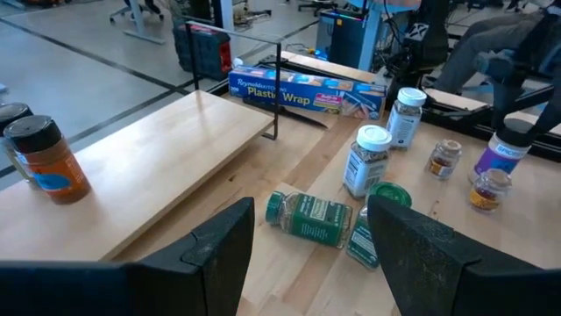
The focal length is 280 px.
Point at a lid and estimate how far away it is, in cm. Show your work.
Location: (372, 136)
Opposite edges: (358, 135), (390, 141)
Size in the image = √((390 - 358)² + (141 - 135)²) = 33 px
Physical size ≈ 4.3 cm
Depth = focal length · physical size / size in the image = 280 · 4.3 / 33 = 36.5 cm
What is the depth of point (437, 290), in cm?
6.5
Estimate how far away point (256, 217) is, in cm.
40.4
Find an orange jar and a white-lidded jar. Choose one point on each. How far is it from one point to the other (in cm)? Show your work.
Orange jar: at (33, 135), depth ≈ 29.2 cm
White-lidded jar: at (369, 154), depth ≈ 38.2 cm
Gap across the image ≈ 37.6 cm
Depth gap = 38.2 - 29.2 = 9.0 cm
Total distance = √(gap across the image² + depth gap²) = √(37.6² + 9.0²) = 38.7 cm
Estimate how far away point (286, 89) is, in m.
0.626
